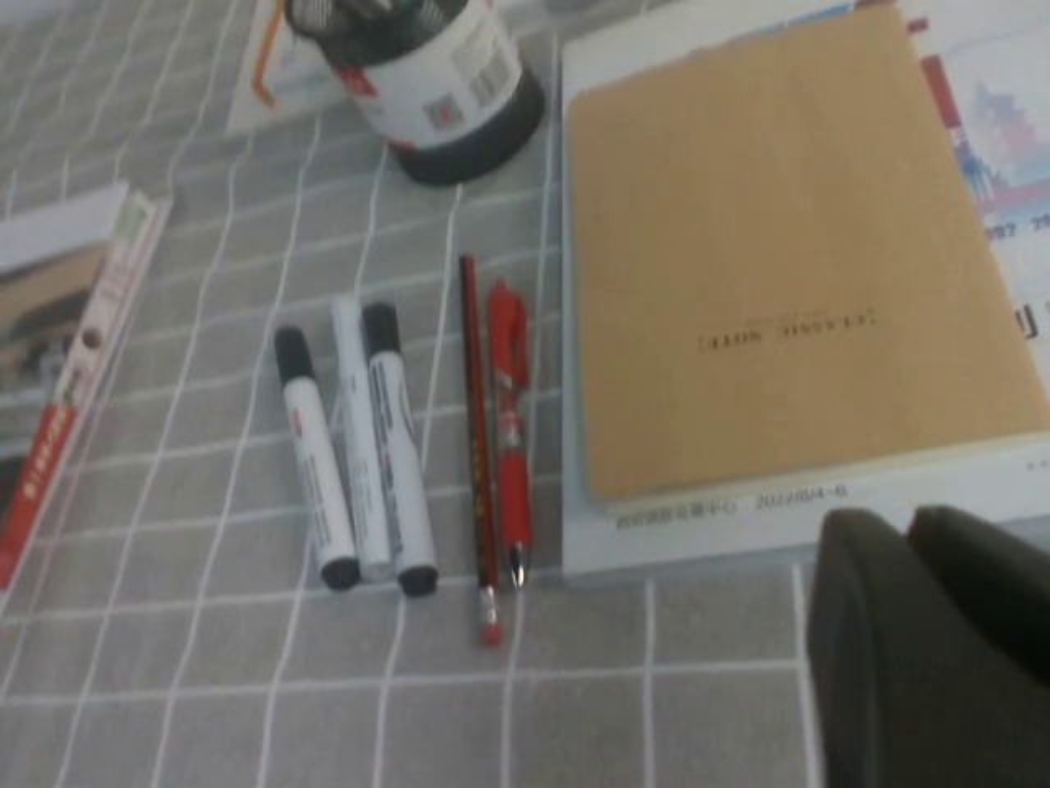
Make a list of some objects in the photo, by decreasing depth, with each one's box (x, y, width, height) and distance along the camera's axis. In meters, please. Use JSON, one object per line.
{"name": "pen holder", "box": [285, 0, 260, 186], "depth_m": 0.441}
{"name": "red pen", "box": [487, 281, 46, 307], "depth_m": 0.415}
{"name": "whiteboard marker", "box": [274, 327, 87, 264], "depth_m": 0.400}
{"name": "whiteboard marker", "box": [333, 297, 59, 286], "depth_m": 0.398}
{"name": "whiteboard marker", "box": [363, 302, 75, 294], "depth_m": 0.367}
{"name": "pencil", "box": [459, 254, 43, 391], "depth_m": 0.365}
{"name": "brown notebook", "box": [569, 7, 481, 502], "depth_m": 0.349}
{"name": "white book", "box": [563, 0, 487, 580], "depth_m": 0.292}

